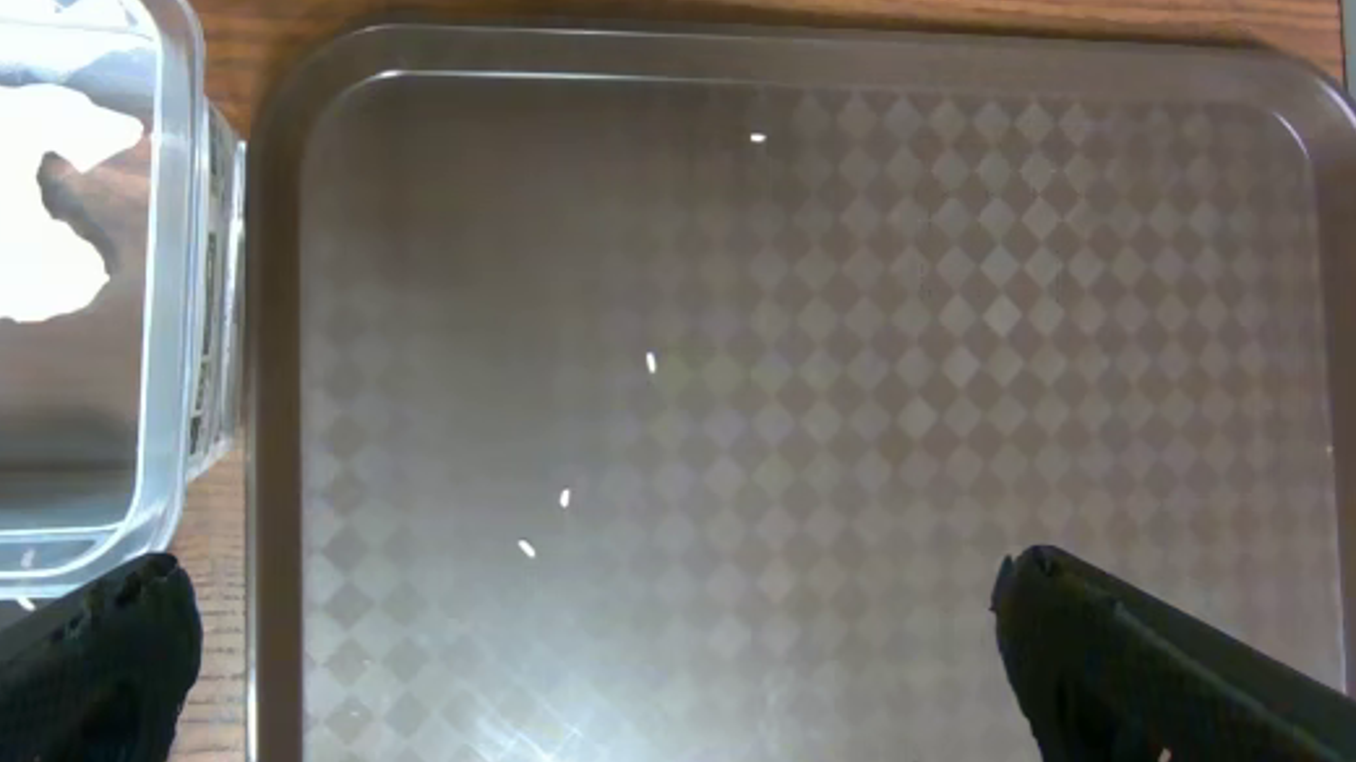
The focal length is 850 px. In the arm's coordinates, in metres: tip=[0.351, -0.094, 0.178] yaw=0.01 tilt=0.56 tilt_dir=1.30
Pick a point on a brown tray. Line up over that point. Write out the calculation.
Brown tray: at (767, 319)
Going straight down, the gripper lands at: (489, 442)
Gap right in the image ≈ 0.095 m
Gap up in the image ≈ 0.041 m
Image right, in the arm's axes = (cos(yaw), sin(yaw)) = (cos(0.01), sin(0.01)) = (1.000, 0.010)
Image up, in the arm's axes = (-sin(yaw), cos(yaw)) = (-0.010, 1.000)
Move = gap right × image right + gap up × image up = 0.095 × (1.000, 0.010) + 0.041 × (-0.010, 1.000) = (0.095, 0.042) m
Goal = tip + move = (0.351, -0.094) + (0.095, 0.042) = (0.446, -0.052) m
Length of the move = √(0.095² + 0.042²) = 0.104 m
Already lined up (within 0.02 m)? 0.104 ≥ 0.02, so no
